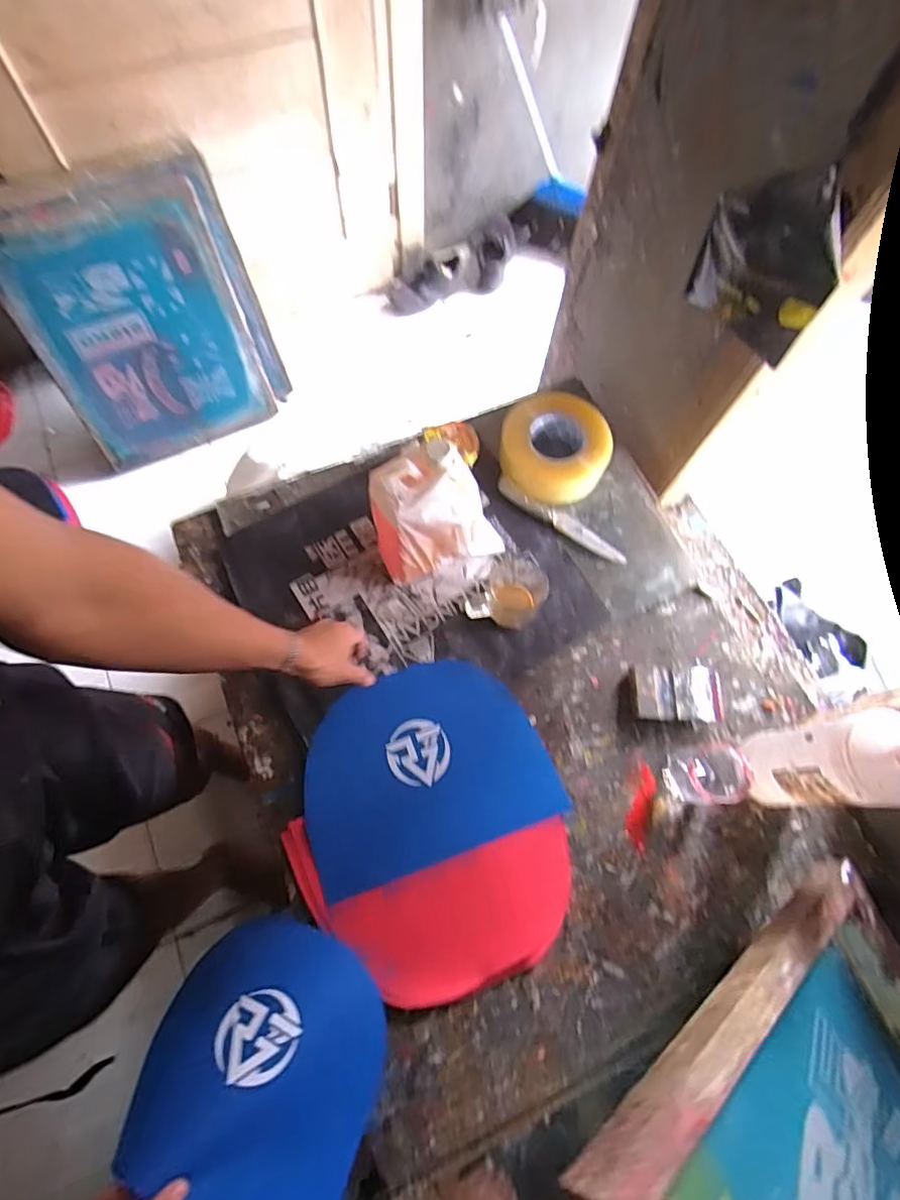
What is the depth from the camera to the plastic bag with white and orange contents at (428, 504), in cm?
67.0
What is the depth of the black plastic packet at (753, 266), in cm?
54.7
